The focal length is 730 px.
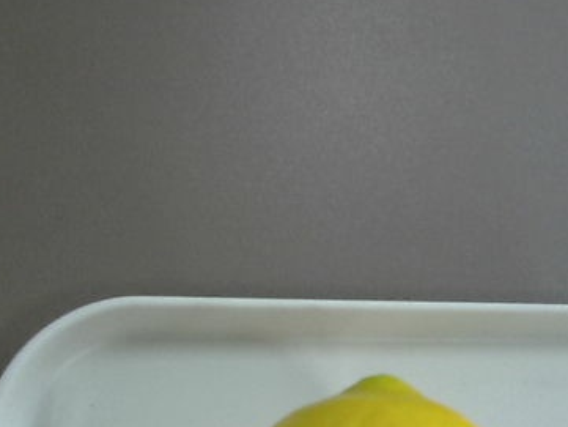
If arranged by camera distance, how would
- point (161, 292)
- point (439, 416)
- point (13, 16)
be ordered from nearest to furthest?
point (439, 416) → point (161, 292) → point (13, 16)

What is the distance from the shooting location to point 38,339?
18.4 cm

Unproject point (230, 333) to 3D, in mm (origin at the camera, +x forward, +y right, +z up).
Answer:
(205, -15, -33)

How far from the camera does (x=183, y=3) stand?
24.5 centimetres

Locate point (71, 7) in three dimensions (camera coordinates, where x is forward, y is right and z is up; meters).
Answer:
(0.235, -0.066, 0.064)

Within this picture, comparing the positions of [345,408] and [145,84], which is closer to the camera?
[345,408]

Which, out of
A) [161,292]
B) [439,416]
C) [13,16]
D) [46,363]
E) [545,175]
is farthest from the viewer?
[545,175]

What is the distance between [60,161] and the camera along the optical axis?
0.709 feet

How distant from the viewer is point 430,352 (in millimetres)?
219

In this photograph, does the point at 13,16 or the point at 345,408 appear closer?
the point at 345,408

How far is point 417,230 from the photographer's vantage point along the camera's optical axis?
235mm

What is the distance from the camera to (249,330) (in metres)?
0.21

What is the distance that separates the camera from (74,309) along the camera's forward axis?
202 mm

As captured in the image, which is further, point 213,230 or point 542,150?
point 542,150

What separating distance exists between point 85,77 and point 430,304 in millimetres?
124

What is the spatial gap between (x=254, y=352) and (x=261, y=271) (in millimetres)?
24

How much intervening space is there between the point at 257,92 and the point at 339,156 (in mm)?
34

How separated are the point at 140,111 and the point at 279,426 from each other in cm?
12.6

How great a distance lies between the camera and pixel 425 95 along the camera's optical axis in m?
0.26

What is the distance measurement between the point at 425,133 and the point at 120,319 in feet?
0.39

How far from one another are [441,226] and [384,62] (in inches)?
2.44

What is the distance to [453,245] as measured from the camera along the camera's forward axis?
0.24m

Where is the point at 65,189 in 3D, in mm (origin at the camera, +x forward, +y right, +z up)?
(213, -62, 7)
